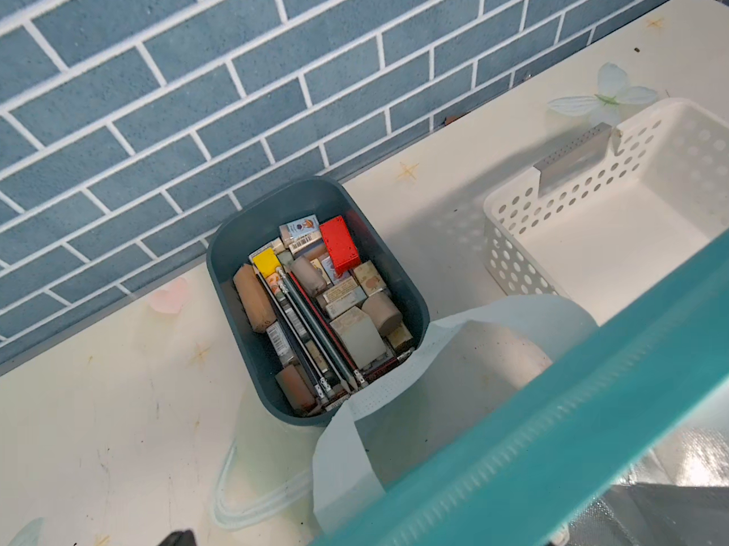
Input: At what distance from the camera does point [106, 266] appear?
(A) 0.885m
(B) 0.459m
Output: (B)
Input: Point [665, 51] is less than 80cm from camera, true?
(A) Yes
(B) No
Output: (A)
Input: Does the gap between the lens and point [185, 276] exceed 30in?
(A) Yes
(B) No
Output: (B)
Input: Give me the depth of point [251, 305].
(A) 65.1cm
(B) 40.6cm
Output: (B)
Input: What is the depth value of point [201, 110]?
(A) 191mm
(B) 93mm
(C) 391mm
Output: (C)
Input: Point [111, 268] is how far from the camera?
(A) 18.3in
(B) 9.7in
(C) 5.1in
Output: (A)
